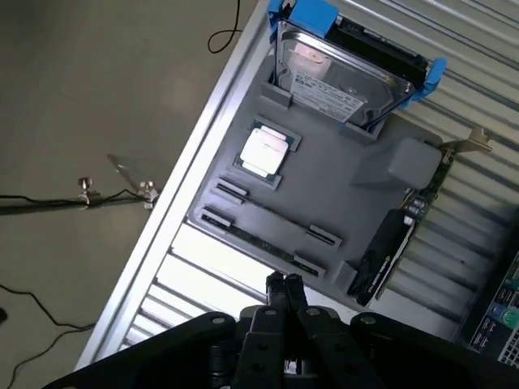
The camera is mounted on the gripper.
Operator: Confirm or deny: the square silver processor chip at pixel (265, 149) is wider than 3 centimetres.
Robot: yes
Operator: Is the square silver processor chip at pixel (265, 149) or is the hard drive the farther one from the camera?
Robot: The more distant is the square silver processor chip.
